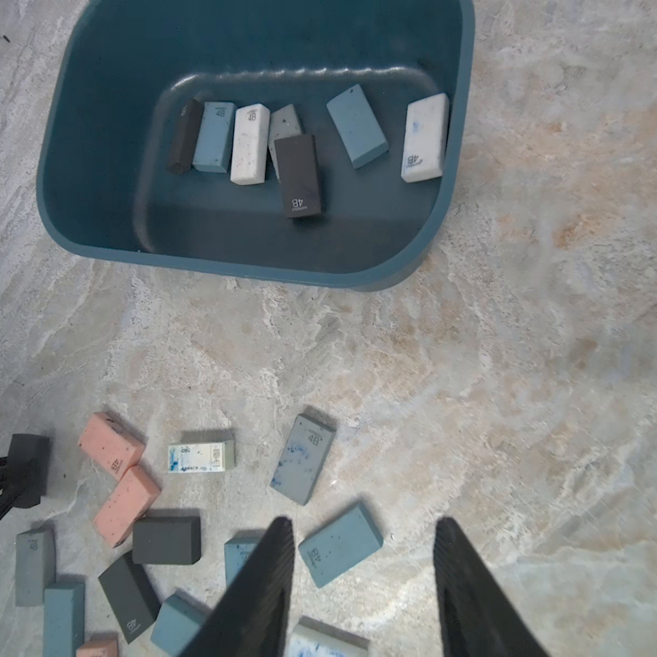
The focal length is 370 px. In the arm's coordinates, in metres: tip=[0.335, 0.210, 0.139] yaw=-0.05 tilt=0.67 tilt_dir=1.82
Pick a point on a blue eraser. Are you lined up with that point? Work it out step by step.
Blue eraser: at (342, 551)
Going straight down, the gripper lands at: (418, 461)
Error right in the picture ≈ -0.042 m
Error up in the picture ≈ -0.046 m
Picture right, in the arm's axes = (cos(yaw), sin(yaw)) = (cos(-0.05), sin(-0.05)) = (0.999, -0.050)
Picture up, in the arm's axes = (-sin(yaw), cos(yaw)) = (0.050, 0.999)
Move = error right × picture right + error up × picture up = -0.042 × (0.999, -0.050) + (-0.046) × (0.050, 0.999) = (-0.044, -0.044) m
New position = tip + move = (0.335, 0.210) + (-0.044, -0.044) = (0.291, 0.166) m
Distance to move = √((-0.044)² + (-0.044)²) = 0.062 m
Lined up (within 0.02 m)? 0.062 ≥ 0.02, so no
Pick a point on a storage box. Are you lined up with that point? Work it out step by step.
Storage box: at (92, 142)
Going straight down, the gripper lands at: (418, 461)
Error right in the picture ≈ -0.205 m
Error up in the picture ≈ 0.187 m
Picture right, in the arm's axes = (cos(yaw), sin(yaw)) = (cos(-0.05), sin(-0.05)) = (0.999, -0.050)
Picture up, in the arm's axes = (-sin(yaw), cos(yaw)) = (0.050, 0.999)
Move = error right × picture right + error up × picture up = -0.205 × (0.999, -0.050) + 0.187 × (0.050, 0.999) = (-0.195, 0.197) m
New position = tip + move = (0.335, 0.210) + (-0.195, 0.197) = (0.140, 0.407) m
Distance to move = √((-0.195)² + 0.197²) = 0.277 m
Lined up (within 0.02 m)? 0.277 ≥ 0.02, so no
